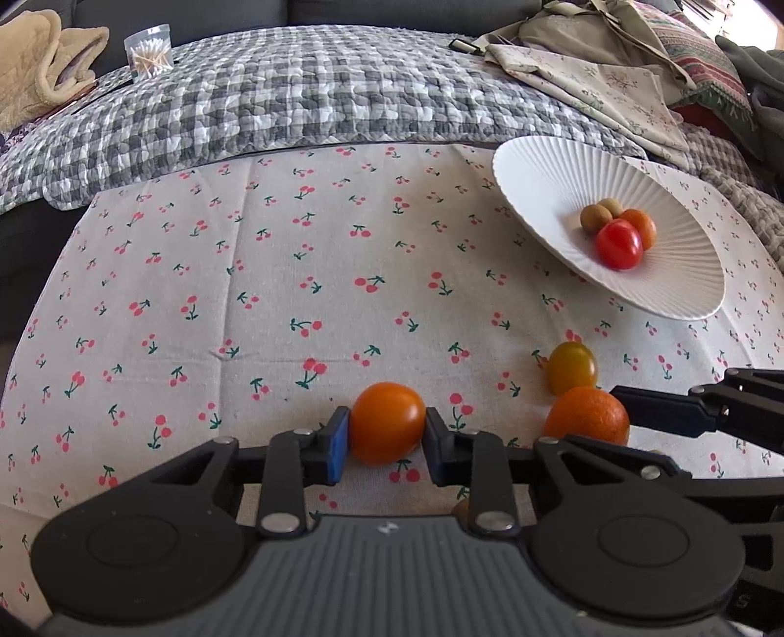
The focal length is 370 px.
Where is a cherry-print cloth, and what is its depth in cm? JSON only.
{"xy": [238, 297], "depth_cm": 20.9}
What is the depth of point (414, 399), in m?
0.15
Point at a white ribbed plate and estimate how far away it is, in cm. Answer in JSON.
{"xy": [548, 178], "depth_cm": 27.1}
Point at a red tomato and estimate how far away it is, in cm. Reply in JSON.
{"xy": [619, 244], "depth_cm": 22.2}
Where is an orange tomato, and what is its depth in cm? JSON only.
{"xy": [387, 414], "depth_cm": 14.0}
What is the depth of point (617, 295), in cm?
17.3
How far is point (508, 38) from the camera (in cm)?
55.8
